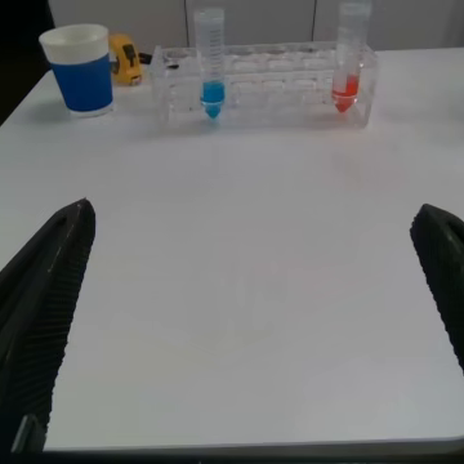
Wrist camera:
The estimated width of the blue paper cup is 0.063 metres.
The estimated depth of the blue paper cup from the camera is 0.451 metres.
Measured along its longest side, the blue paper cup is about 0.108 metres.
